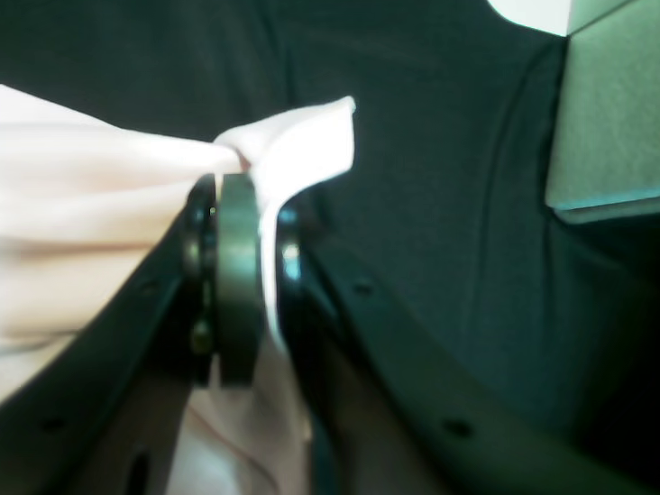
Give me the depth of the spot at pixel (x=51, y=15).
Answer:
21.9 centimeters
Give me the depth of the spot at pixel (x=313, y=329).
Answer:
8.9 centimeters
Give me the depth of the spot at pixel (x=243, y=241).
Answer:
9.3 centimeters
